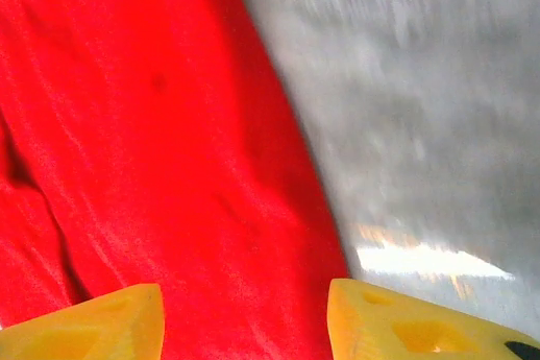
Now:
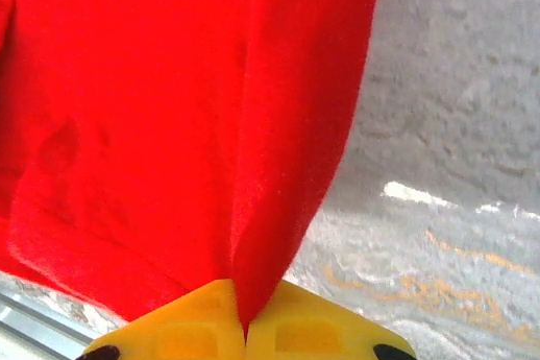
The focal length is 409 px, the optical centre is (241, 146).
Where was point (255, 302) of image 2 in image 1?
on the gripper
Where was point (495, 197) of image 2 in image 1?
out of view
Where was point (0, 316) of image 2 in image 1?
out of view
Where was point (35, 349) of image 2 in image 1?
out of view
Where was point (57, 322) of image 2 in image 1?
out of view
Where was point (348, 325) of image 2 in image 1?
on the gripper
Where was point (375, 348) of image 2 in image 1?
on the gripper
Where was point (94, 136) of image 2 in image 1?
out of view
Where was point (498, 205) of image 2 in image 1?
out of view
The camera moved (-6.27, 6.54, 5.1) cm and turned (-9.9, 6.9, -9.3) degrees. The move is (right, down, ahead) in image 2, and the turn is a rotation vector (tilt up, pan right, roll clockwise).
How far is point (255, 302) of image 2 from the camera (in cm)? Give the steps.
In image 1: it moves with the camera, so can't triangulate
Depth ≈ 7.8 cm
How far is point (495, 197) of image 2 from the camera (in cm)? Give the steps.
In image 1: out of view, so can't triangulate
Depth ≈ 10.9 cm
